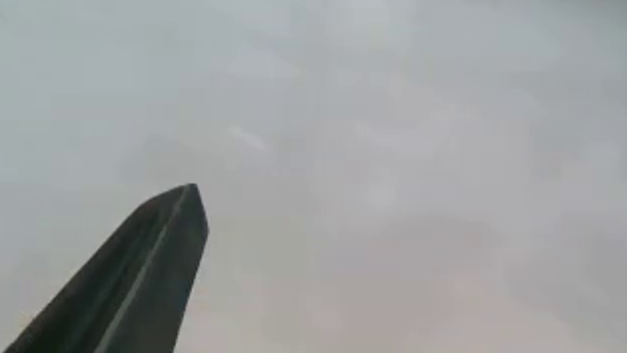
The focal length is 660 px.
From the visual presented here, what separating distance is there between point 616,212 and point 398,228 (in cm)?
30.4

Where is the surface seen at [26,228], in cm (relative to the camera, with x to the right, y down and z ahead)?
(-30.6, 5.8, 74.9)

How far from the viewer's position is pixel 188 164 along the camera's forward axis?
0.746m

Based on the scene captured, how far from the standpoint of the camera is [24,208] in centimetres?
74.1

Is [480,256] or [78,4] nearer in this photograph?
[78,4]

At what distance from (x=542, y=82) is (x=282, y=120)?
309 millimetres

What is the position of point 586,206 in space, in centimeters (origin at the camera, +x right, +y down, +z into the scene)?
(36.0, 3.9, 82.9)

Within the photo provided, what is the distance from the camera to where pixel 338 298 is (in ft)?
2.725

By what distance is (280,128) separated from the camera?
2.445 ft

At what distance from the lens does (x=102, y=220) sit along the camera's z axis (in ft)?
2.453

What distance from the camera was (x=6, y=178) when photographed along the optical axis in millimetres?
729

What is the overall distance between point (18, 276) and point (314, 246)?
33.0 cm

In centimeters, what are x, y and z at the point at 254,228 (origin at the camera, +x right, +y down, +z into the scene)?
(-6.7, 6.2, 78.2)

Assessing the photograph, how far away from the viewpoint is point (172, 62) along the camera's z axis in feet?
2.325

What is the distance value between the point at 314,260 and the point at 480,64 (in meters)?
0.305

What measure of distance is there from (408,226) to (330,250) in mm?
101

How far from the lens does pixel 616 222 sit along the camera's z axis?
844 mm

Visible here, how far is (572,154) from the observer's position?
2.622ft

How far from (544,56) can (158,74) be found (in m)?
0.429
